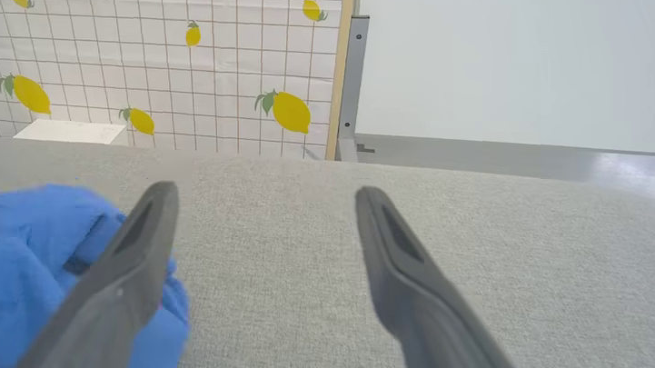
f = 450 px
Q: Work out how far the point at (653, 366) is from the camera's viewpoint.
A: Its depth is about 0.288 m.
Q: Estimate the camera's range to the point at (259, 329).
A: The point at (259, 329) sits about 0.265 m away.
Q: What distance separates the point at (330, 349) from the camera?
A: Depth: 0.261 m.
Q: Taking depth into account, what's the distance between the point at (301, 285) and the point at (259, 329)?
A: Approximately 0.044 m.
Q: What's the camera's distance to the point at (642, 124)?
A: About 1.132 m.
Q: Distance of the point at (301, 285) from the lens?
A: 0.298 m.
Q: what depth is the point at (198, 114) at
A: 0.933 m from the camera.
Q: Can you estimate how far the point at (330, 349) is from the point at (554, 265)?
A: It's about 0.186 m.
